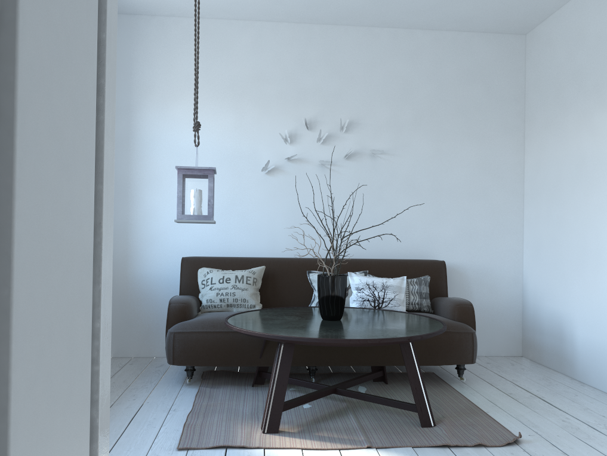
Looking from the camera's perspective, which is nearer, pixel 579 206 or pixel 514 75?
pixel 579 206

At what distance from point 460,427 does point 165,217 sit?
109 inches

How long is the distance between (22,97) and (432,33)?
464 centimetres

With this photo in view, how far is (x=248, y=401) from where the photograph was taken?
10.2 feet

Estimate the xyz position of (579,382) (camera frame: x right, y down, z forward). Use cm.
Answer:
(196, 110, 374)

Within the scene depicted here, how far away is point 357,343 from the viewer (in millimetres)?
2518

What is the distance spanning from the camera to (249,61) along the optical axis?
446cm

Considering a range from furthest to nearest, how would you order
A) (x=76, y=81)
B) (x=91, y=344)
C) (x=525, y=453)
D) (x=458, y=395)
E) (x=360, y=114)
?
1. (x=360, y=114)
2. (x=458, y=395)
3. (x=525, y=453)
4. (x=91, y=344)
5. (x=76, y=81)

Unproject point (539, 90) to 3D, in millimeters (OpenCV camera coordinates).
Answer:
(1964, -1140, 4415)

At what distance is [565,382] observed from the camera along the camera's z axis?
3.73 m

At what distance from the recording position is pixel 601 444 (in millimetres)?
2569

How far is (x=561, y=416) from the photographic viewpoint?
2.97m

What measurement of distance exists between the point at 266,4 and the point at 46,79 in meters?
4.00

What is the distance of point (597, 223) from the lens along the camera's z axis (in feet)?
11.9

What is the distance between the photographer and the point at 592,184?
12.1 ft

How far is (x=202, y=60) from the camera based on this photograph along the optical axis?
4.43m

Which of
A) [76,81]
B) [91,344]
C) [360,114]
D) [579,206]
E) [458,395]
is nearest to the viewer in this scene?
[76,81]

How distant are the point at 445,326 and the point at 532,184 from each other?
213 cm

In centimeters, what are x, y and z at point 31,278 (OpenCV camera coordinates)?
(-24, 4, 47)

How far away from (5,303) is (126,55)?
4.38 meters

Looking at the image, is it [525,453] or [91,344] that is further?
[525,453]

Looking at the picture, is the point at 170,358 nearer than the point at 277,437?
No

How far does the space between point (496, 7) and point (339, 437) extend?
3.43 metres
